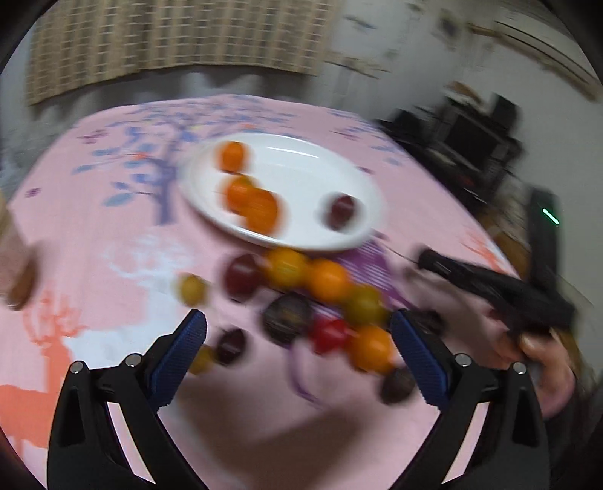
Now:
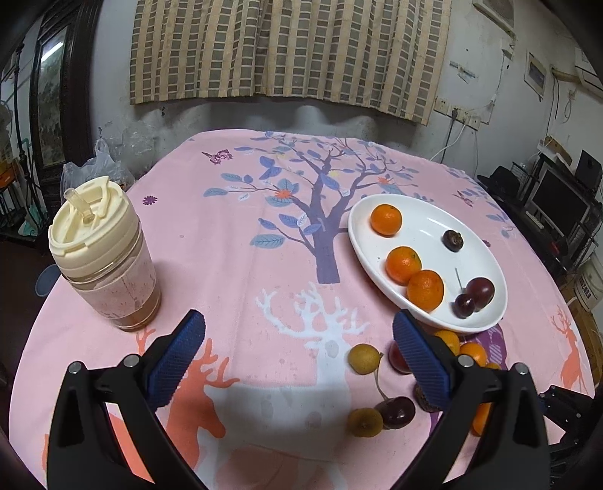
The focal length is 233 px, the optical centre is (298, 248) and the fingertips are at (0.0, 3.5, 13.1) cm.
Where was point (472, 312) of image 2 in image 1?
[331, 230]
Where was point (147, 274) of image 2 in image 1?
[17, 248]
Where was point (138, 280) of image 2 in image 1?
[9, 253]
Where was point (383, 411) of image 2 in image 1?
[218, 346]
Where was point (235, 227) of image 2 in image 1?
[94, 195]
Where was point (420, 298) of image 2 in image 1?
[254, 221]
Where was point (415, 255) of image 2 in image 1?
[250, 180]
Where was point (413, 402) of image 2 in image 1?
[251, 334]
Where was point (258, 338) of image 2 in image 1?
[102, 286]
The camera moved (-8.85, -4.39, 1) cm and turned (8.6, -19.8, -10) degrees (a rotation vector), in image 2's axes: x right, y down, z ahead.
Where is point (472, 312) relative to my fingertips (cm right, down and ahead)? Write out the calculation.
Match in image 1: (331, 230)
Lens distortion: too large to triangulate
Estimated depth ≈ 20.7 cm
Right of the camera ≈ 20.3 cm
Down from the camera ≈ 7.5 cm
Offset = (right, down, depth) - fingertips = (20.3, 7.5, 20.7) - (0.0, 3.5, 13.1) = (20.3, 4.0, 7.6) cm
Between the fingers? no
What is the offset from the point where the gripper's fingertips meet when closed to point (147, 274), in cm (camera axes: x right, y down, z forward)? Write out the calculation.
Match in image 1: (17, 248)
Lens distortion: too large to triangulate
Estimated depth ≈ 16.2 cm
Right of the camera ≈ -12.5 cm
Down from the camera ≈ 2.1 cm
Offset = (right, down, depth) - fingertips = (-12.5, 2.1, 16.2) - (0.0, 3.5, 13.1) = (-12.5, -1.4, 3.1) cm
Between the fingers? no
